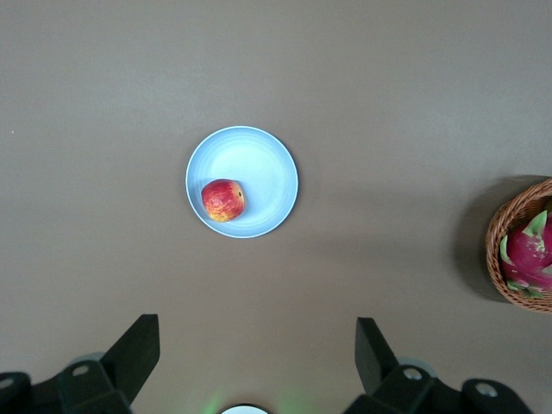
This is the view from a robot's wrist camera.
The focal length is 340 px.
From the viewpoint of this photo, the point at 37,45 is 580 millimetres away.
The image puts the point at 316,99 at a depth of 589 millimetres.
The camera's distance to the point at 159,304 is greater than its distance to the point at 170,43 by 96 millimetres.
